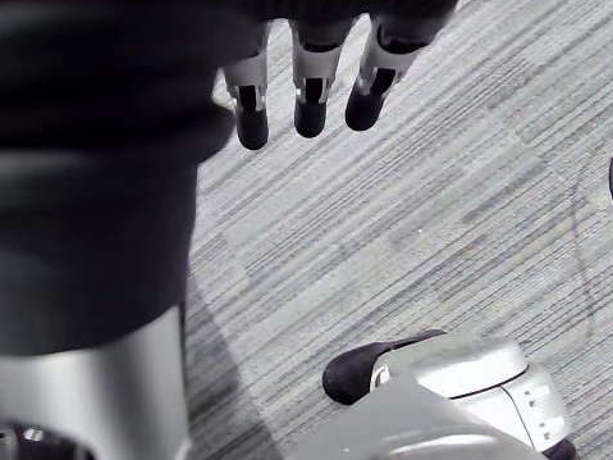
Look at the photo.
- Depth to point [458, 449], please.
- 5.6 inches
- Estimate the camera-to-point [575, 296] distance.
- 23.1 inches
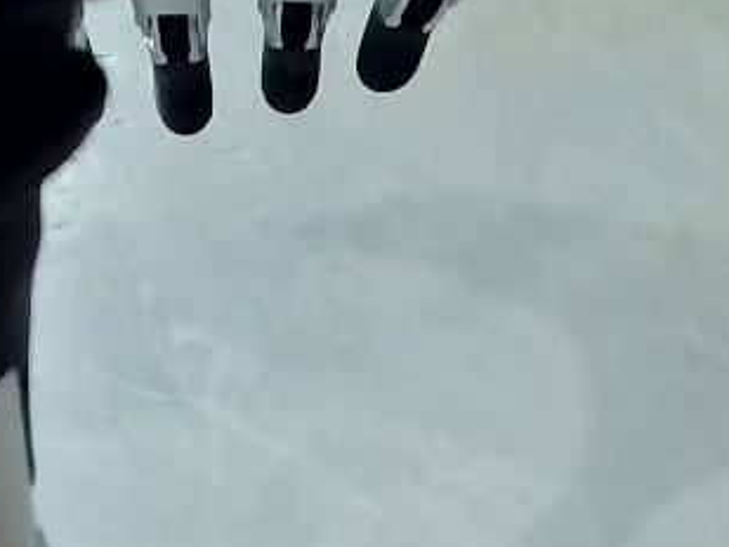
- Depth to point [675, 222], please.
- 14.0 inches
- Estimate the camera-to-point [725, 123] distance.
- 14.3 inches
